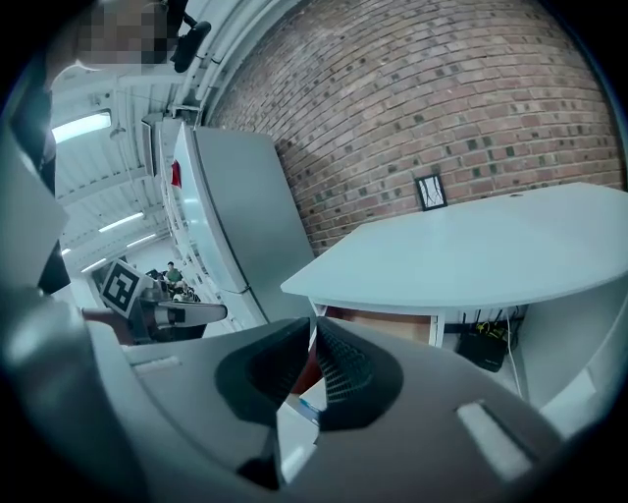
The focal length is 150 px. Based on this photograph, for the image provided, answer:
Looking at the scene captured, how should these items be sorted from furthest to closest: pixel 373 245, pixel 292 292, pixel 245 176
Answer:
1. pixel 245 176
2. pixel 373 245
3. pixel 292 292

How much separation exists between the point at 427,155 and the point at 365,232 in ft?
1.462

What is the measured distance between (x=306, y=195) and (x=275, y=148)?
382 mm

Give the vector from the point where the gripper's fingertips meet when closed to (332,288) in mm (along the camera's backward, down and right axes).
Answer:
(-176, 29, 43)

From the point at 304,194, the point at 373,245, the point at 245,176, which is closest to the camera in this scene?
the point at 373,245

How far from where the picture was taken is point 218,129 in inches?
22.42

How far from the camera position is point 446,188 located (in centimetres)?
49.0

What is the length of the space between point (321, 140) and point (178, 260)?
7.636 ft

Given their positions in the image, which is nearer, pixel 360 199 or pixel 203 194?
pixel 203 194

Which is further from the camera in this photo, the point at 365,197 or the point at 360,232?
the point at 365,197

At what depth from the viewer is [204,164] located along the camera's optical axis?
52.4 cm

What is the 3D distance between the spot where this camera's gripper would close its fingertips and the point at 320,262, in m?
0.344

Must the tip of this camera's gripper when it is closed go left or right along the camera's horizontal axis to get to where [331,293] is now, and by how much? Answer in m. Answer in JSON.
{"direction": "right", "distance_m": 0.039}

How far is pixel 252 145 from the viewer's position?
2.392 ft

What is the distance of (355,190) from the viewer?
2.454 ft

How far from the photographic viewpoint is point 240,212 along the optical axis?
649 millimetres

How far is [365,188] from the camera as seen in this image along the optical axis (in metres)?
0.713

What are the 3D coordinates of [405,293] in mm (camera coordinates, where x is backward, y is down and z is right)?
(-189, 68, 133)

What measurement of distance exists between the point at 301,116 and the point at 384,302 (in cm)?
104.2

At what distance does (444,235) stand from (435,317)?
0.202 meters

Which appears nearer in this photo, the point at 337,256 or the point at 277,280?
the point at 337,256

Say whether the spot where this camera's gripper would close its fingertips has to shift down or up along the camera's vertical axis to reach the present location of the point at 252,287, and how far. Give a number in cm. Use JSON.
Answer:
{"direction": "down", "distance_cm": 13.7}

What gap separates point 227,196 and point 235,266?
319mm

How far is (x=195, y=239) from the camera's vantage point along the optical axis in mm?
771

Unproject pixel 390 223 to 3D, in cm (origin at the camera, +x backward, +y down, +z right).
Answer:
(-60.2, -10.0, 33.4)

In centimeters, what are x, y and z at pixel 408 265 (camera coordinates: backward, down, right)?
(-25.5, 3.7, 18.2)

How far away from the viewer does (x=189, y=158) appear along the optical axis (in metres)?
0.470
